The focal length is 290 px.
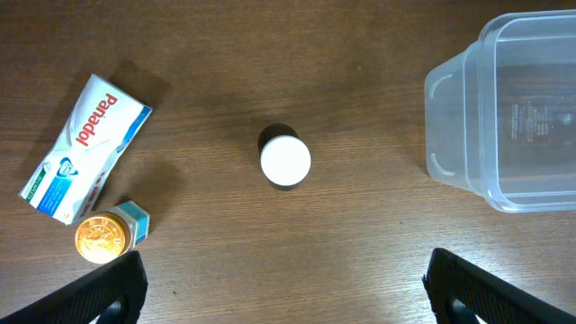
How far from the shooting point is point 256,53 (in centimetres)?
27.9

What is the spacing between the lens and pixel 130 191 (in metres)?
0.277

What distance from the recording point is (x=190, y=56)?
0.905 ft

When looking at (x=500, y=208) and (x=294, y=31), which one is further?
(x=294, y=31)

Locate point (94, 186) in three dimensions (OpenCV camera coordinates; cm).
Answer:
(-17.0, 2.1, 25.3)

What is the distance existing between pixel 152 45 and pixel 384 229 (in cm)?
28.7

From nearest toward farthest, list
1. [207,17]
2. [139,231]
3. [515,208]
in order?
[515,208]
[139,231]
[207,17]

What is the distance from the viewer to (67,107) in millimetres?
271

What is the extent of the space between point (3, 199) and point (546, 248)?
542mm

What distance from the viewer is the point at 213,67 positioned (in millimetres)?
278

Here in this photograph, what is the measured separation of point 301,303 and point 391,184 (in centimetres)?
15.0

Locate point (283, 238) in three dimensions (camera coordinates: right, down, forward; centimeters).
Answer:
(-0.5, 7.5, 28.7)

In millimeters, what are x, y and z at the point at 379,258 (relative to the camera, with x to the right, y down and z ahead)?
(91, 97, 294)

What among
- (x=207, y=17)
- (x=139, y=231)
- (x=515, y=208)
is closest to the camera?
(x=515, y=208)

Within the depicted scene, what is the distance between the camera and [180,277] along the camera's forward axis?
0.928 feet

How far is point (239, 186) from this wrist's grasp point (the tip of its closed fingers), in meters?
0.194

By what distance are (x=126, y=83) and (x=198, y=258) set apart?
0.181m

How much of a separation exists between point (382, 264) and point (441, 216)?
0.078 meters

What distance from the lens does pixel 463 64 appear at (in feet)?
0.721

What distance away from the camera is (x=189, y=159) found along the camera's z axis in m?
0.279

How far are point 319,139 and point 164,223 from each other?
6.73 inches

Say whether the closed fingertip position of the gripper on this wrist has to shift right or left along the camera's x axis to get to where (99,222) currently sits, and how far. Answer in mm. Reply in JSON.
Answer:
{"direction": "left", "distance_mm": 146}

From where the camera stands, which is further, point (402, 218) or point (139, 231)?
point (402, 218)

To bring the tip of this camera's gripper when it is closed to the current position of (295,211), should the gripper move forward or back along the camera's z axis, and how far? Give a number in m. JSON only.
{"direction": "forward", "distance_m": 0.192}

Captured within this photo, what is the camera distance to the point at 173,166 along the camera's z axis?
0.278m

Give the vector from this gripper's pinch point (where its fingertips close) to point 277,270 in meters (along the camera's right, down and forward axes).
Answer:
(-0.011, 0.073, 0.193)

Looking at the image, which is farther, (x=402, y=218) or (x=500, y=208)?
(x=402, y=218)
